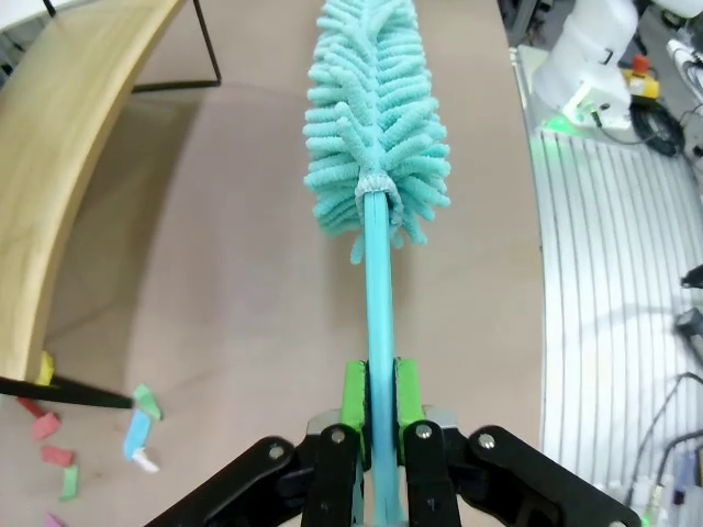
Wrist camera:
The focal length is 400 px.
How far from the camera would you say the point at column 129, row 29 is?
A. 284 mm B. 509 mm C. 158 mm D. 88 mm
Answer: A. 284 mm
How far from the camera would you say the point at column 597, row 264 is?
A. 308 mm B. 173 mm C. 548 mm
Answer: C. 548 mm
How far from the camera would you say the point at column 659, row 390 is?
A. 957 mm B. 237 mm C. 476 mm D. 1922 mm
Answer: C. 476 mm
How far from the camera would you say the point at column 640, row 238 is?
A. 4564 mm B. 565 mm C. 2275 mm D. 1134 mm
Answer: B. 565 mm
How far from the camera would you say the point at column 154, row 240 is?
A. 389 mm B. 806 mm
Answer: A. 389 mm
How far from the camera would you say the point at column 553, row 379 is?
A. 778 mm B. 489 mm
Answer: B. 489 mm
